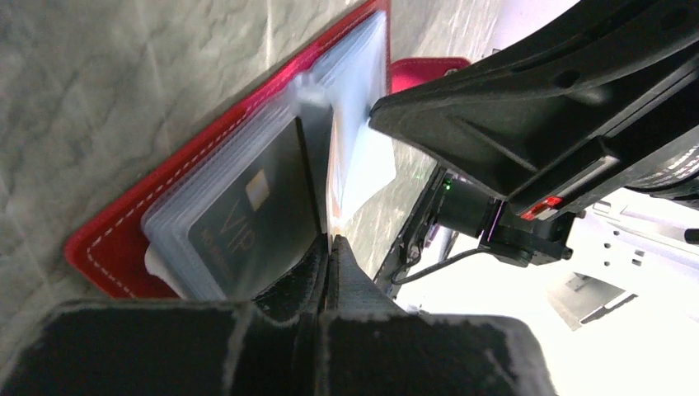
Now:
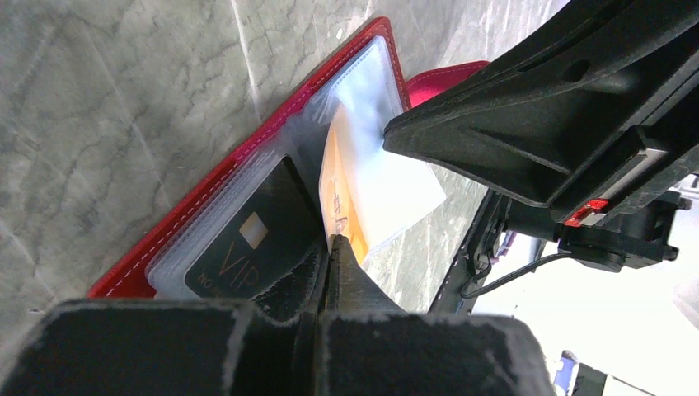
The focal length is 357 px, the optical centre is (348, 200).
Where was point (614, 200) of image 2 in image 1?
[567, 199]
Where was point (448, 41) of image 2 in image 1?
[425, 33]
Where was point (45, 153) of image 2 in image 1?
[43, 52]
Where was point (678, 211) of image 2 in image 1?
[576, 219]
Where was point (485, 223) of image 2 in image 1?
[421, 215]
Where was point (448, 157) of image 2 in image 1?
[429, 143]
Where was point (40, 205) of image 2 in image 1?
[27, 120]
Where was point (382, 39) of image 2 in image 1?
[383, 14]
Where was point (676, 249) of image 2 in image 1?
[571, 250]
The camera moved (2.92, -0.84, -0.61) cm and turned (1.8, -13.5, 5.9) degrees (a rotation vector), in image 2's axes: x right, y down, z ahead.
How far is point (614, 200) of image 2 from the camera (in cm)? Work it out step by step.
Same point in image 1: (567, 199)
Lens distortion: small
With the camera's turn undone = (567, 199) rotated by (-1.8, 13.5, -5.9) degrees = (704, 179)
Parallax in x = 704 - 614 = 90 px
Pixels from centre = 704 - 348 = 356 px
Depth = (focal length * move right - pixels from centre * move ahead) / parallax = (357 * 2.92 - 356 * (-0.61)) / 90 = (1042.44 - (-217.16)) / 90 = 1259.6 / 90 = 14.0 cm
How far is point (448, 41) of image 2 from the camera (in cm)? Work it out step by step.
Same point in image 1: (425, 33)
Lens distortion: small
With the camera's turn undone = (425, 33) rotated by (-1.8, 13.5, -5.9) degrees = (499, 22)
Parallax in x = 499 - 448 = 51 px
Pixels from centre = 499 - 348 = 151 px
Depth = (focal length * move right - pixels from centre * move ahead) / parallax = (357 * 2.92 - 151 * (-0.61)) / 51 = (1042.44 - (-92.11)) / 51 = 1134.55 / 51 = 22.2 cm
